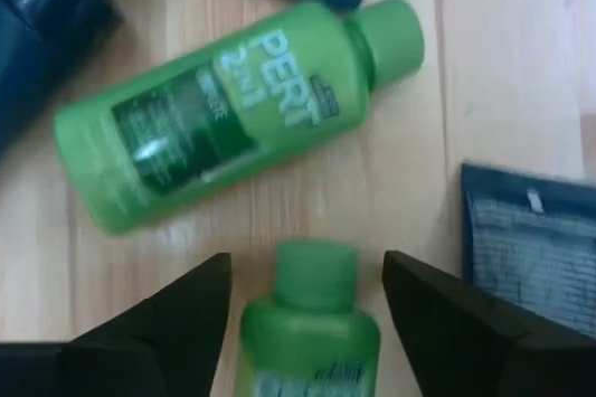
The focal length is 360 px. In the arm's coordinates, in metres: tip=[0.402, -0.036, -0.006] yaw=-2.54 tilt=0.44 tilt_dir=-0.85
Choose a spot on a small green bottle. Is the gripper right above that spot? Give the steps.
Small green bottle: at (306, 320)
Going straight down, the gripper lands at: (312, 262)
Gap right in the picture ≈ -0.002 m
Gap up in the picture ≈ -0.011 m
Picture right, in the arm's axes = (cos(yaw), sin(yaw)) = (cos(-2.54), sin(-2.54)) = (-0.824, -0.566)
Picture up, in the arm's axes = (-sin(yaw), cos(yaw)) = (0.566, -0.824)
Move = gap right × picture right + gap up × picture up = -0.002 × (-0.824, -0.566) + (-0.011) × (0.566, -0.824) = (-0.005, 0.010) m
Goal = tip + move = (0.402, -0.036) + (-0.005, 0.010) = (0.397, -0.026) m
Length of the move = √((-0.005)² + 0.010²) = 0.011 m
Lined up (within 0.02 m)? 0.011 < 0.02, so yes
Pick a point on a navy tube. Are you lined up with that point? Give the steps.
Navy tube: at (536, 240)
Going straight down, the gripper lands at: (312, 262)
Gap right in the picture ≈ 0.065 m
Gap up in the picture ≈ 0.006 m
Picture right, in the arm's axes = (cos(yaw), sin(yaw)) = (cos(-2.54), sin(-2.54)) = (-0.824, -0.566)
Picture up, in the arm's axes = (-sin(yaw), cos(yaw)) = (0.566, -0.824)
Move = gap right × picture right + gap up × picture up = 0.065 × (-0.824, -0.566) + 0.006 × (0.566, -0.824) = (-0.050, -0.042) m
Goal = tip + move = (0.402, -0.036) + (-0.050, -0.042) = (0.352, -0.078) m
Length of the move = √((-0.050)² + (-0.042)²) = 0.065 m
Lined up (within 0.02 m)? 0.065 ≥ 0.02, so no
